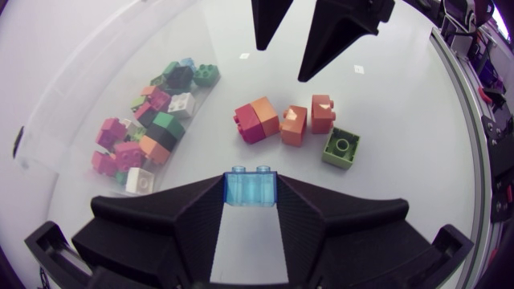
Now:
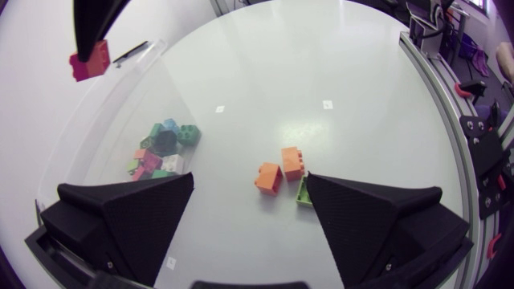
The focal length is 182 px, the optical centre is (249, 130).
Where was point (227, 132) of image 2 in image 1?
[249, 78]
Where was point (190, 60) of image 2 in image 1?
[215, 15]
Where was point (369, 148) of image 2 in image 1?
[397, 119]
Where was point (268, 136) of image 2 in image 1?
[295, 87]
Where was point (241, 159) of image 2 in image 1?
hidden
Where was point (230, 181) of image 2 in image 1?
hidden
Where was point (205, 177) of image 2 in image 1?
[214, 121]
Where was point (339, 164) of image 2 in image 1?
[368, 127]
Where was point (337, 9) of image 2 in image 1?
out of view
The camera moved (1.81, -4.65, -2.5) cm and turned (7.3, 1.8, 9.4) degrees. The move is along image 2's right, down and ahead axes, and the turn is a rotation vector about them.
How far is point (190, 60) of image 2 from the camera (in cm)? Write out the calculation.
Match in image 1: (215, 15)
Lens distortion: too large to triangulate
Estimated depth ≈ 53.9 cm
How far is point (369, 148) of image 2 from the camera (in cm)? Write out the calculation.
Match in image 1: (397, 119)
Lens distortion: too large to triangulate
Estimated depth ≈ 20.7 cm
